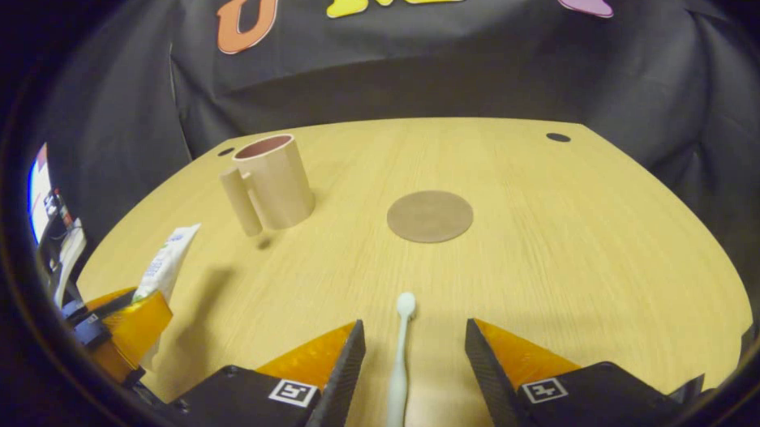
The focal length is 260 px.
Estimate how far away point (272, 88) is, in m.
0.626
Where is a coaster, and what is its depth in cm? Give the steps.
Location: (430, 216)
Edges: (387, 216), (473, 216)
Apparent size = 473 - 387 = 86 px
Physical size ≈ 9.3 cm
Depth = focal length · physical size / apparent size = 260 · 9.3 / 86 = 28.1 cm
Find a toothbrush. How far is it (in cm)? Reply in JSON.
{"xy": [400, 372], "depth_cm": 13.4}
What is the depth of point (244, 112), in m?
0.686
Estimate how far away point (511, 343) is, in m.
0.111
